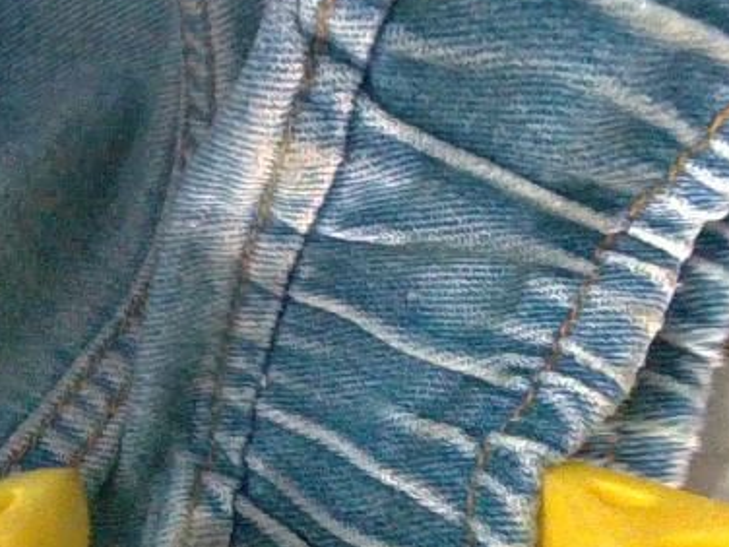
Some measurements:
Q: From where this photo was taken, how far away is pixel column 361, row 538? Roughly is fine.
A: It's about 0.09 m away.
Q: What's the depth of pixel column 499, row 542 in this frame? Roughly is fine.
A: Estimated at 0.09 m.
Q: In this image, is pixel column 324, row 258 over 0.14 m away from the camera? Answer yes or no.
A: No.
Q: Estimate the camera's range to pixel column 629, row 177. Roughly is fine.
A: About 0.08 m from the camera.
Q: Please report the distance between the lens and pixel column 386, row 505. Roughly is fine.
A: Its depth is about 0.09 m.
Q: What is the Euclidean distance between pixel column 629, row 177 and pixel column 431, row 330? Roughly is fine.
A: That's roughly 0.03 m.
